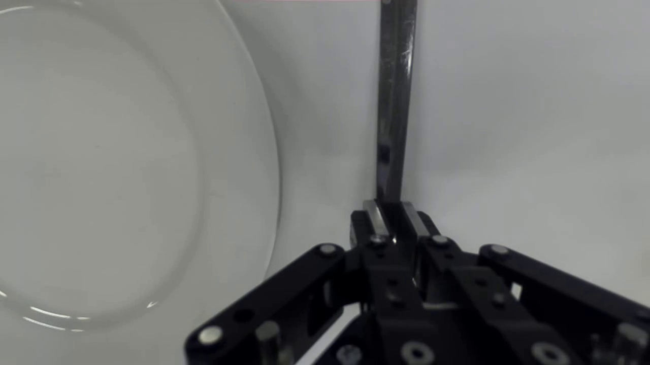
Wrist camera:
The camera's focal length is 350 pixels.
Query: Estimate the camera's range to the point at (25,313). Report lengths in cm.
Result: 20.3cm
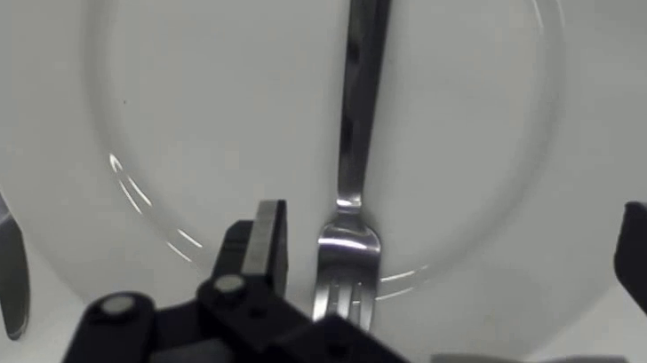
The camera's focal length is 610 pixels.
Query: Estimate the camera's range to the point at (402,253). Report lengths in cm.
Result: 24.2cm
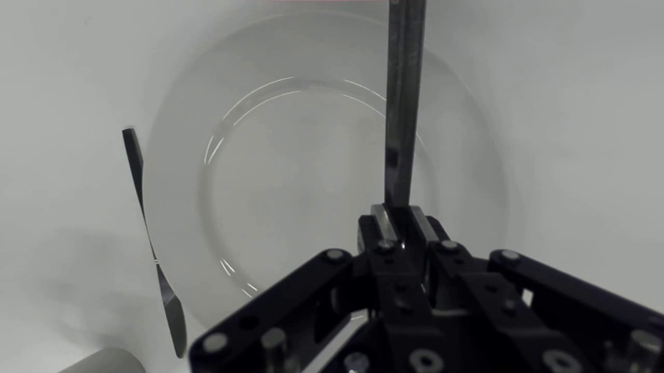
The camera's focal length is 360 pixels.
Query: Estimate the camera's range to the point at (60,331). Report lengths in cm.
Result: 34.4cm
